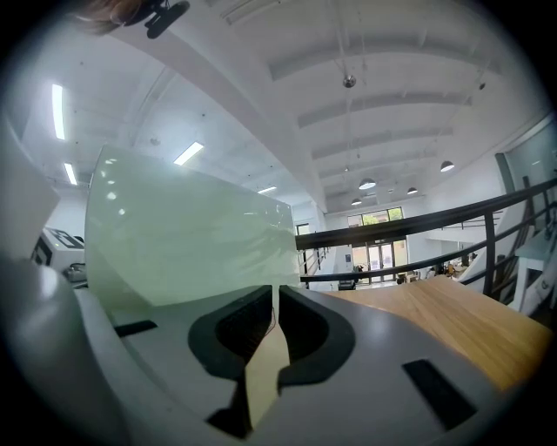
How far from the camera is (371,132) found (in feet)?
10.07

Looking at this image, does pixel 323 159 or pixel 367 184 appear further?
pixel 323 159

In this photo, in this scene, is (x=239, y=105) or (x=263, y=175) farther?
(x=263, y=175)

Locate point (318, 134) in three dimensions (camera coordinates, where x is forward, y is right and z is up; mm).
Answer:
(3292, 1194, 2495)

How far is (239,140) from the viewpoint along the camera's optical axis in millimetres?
3239

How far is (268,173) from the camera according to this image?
528.1 cm

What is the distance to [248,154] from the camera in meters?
3.94

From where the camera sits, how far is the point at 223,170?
14.910 ft

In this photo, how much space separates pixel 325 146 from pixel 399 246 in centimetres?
726.9

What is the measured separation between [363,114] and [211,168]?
498.9 centimetres

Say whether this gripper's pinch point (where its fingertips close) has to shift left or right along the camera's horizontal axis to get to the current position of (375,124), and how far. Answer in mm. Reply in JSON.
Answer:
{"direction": "right", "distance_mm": 2785}

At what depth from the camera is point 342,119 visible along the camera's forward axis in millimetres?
2729

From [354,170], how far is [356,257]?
529.7cm

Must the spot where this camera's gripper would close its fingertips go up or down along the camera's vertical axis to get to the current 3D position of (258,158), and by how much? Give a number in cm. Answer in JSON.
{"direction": "up", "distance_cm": 220.3}

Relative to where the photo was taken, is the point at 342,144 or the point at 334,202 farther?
the point at 334,202

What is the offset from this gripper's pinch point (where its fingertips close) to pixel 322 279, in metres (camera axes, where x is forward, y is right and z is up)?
(0.561, 0.254, -0.266)

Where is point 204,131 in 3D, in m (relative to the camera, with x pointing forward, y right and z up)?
(2.635, -1.787, 2.204)

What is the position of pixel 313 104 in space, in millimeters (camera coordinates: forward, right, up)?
(2360, 827, 2650)

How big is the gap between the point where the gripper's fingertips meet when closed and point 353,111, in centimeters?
404.2

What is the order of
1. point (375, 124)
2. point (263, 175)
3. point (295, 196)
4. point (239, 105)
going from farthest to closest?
point (295, 196) > point (263, 175) > point (375, 124) > point (239, 105)

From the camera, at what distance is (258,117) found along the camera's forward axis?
1093 millimetres

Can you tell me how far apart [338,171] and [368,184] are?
2018mm

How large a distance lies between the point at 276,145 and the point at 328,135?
2.79 meters

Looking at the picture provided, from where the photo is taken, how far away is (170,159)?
3.11 metres

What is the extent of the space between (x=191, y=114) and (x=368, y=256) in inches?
388.51

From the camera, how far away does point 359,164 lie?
4.63 metres

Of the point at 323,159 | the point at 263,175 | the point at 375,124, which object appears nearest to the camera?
the point at 375,124
